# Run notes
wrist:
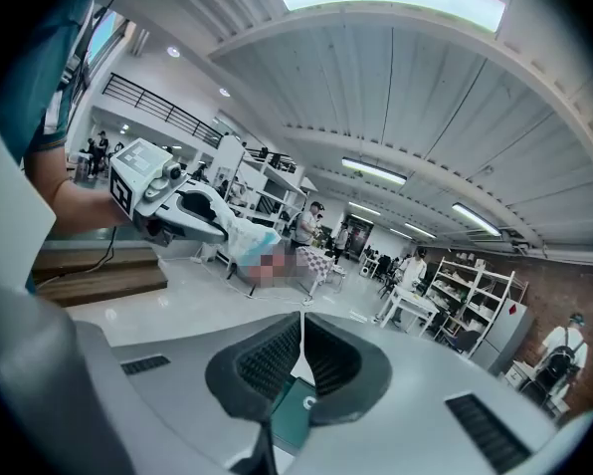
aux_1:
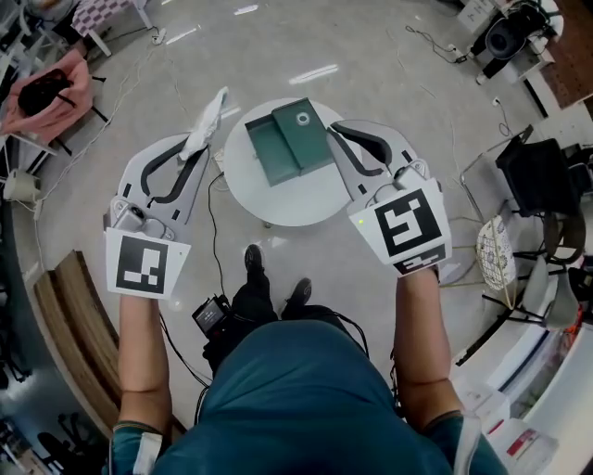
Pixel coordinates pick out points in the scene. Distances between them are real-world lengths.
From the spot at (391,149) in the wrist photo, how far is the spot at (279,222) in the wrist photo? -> approx. 3.52m
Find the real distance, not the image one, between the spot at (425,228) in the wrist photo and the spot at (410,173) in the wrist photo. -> approx. 4.01m
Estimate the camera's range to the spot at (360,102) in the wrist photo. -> approx. 1.98m
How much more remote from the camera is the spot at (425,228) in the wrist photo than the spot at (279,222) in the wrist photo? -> approx. 1.21m
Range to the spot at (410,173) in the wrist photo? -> approx. 3.27m
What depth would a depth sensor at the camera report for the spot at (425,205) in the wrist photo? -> approx. 4.54m
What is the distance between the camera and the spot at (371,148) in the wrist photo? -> approx. 2.97m
